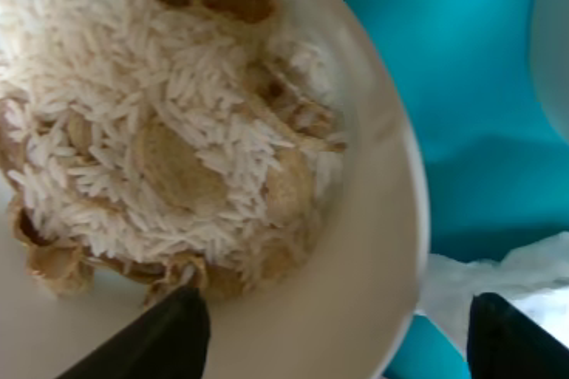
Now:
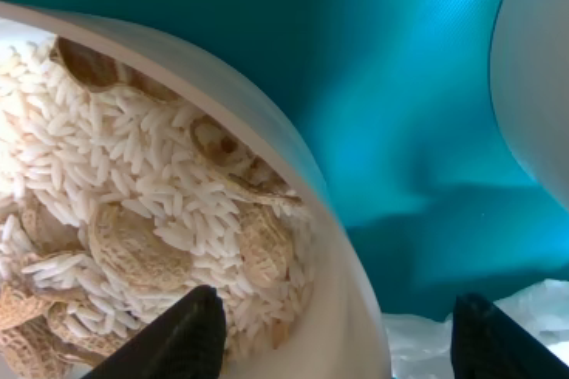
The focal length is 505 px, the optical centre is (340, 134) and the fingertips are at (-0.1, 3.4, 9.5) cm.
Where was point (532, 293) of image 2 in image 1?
[550, 243]
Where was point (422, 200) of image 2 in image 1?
[453, 149]
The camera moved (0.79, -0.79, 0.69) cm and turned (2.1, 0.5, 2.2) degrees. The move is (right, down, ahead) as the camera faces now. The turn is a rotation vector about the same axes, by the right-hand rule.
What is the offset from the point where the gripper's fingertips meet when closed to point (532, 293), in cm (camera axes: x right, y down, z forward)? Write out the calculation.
In image 1: (550, 243)
Lens distortion: small
Corrected for the turn = (550, 243) rotated by (-2.1, -0.5, -2.2) degrees = (551, 254)
Parallax in y = 254 − 293 = -39 px
Pixels from centre = 254 − 134 = 120 px
Depth = (focal length × move down − pixels from centre × move ahead) ÷ parallax = (505 × (-0.79) − 120 × 0.69) ÷ (-39) = (-398.95 − 82.8) ÷ (-39) = -481.75 ÷ (-39) = 12.4 cm
Right of the camera = (x − centre x) × depth ÷ focal length = (532 − 340) × 12.4 ÷ 505 = 4.7 cm
Down from the camera = (y − centre y) × depth ÷ focal length = (293 − 134) × 12.4 ÷ 505 = 3.9 cm
Offset = (right, down, depth) − fingertips = (4.7, 3.9, 12.4) − (-0.1, 3.4, 9.5) = (4.8, 0.5, 2.9) cm
Between the fingers? no
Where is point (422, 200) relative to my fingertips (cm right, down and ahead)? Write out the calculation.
In image 1: (453, 149)
Lens distortion: small
Corrected for the turn = (453, 149) rotated by (-2.1, -0.5, -2.2) degrees = (449, 163)
Parallax in y = 163 − 200 = -37 px
Pixels from centre = 163 − 134 = 29 px
Depth = (focal length × move down − pixels from centre × move ahead) ÷ parallax = (505 × (-0.79) − 29 × 0.69) ÷ (-37) = (-398.95 − 20.01) ÷ (-37) = -418.96 ÷ (-37) = 11.3 cm
Right of the camera = (x − centre x) × depth ÷ focal length = (422 − 340) × 11.3 ÷ 505 = 1.8 cm
Down from the camera = (y − centre y) × depth ÷ focal length = (200 − 134) × 11.3 ÷ 505 = 1.5 cm
Offset = (right, down, depth) − fingertips = (1.8, 1.5, 11.3) − (-0.1, 3.4, 9.5) = (1.9, -1.9, 1.8) cm
Between the fingers? no
